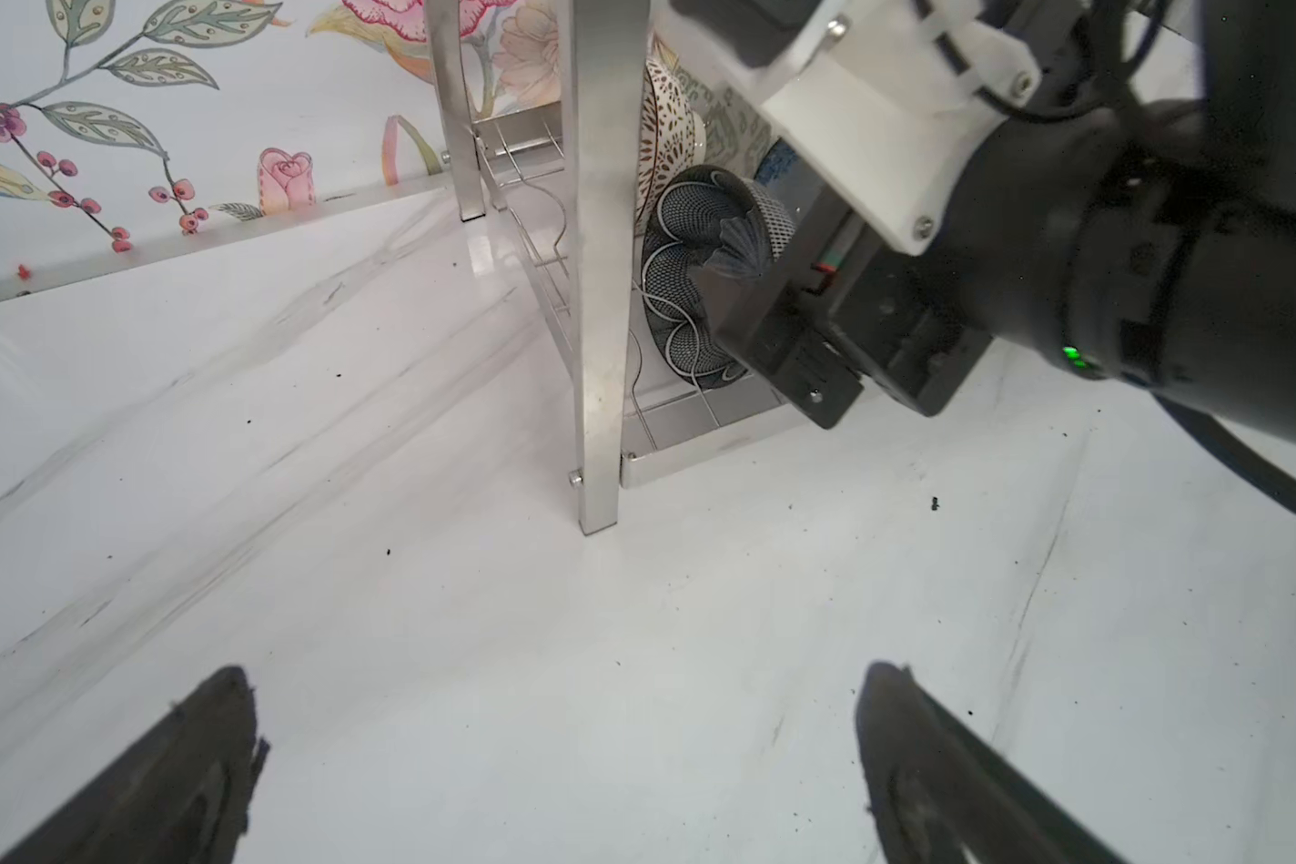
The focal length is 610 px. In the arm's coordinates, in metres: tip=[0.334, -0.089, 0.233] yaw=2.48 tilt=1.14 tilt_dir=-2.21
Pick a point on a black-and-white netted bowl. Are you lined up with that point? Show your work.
Black-and-white netted bowl: at (686, 238)
Spot straight below the gripper: (577, 815)
Offset right in the picture ≈ 0.076 m
Offset up in the picture ≈ 0.266 m
Picture right, in the arm's axes = (cos(yaw), sin(yaw)) = (cos(2.48), sin(2.48)) = (-0.789, 0.614)
Picture up, in the arm's axes = (-sin(yaw), cos(yaw)) = (-0.614, -0.789)
Move = offset right × picture right + offset up × picture up = 0.076 × (-0.789, 0.614) + 0.266 × (-0.614, -0.789) = (-0.223, -0.163) m
Goal = tip + move = (0.334, -0.089) + (-0.223, -0.163) = (0.111, -0.252) m
Length of the move = √((-0.223)² + (-0.163)²) = 0.276 m
Lined up (within 0.02 m)? 0.276 ≥ 0.02, so no
